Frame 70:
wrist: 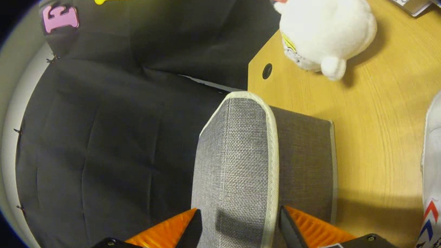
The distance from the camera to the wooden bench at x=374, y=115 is 17.2 cm.
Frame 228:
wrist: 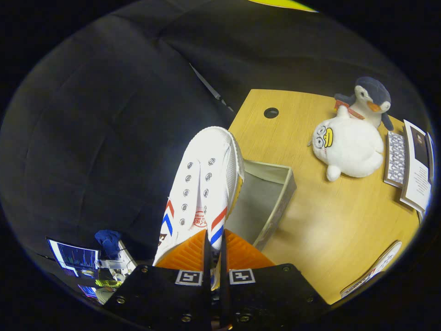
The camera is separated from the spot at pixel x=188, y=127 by 88.5 cm.
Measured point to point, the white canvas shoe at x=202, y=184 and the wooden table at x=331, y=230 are 35.8 cm apart.
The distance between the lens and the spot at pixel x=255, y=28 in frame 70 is 56.4 cm.
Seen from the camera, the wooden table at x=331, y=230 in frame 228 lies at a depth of 26.7 cm.
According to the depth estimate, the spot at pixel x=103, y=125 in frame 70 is 85.3 cm from the camera.
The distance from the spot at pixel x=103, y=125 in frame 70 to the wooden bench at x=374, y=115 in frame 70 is 110.7 cm.
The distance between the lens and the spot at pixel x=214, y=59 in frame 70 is 81.8 cm.
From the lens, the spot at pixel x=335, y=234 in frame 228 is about 25.4 cm away.
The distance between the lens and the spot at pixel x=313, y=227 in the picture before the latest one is 8.6 cm.
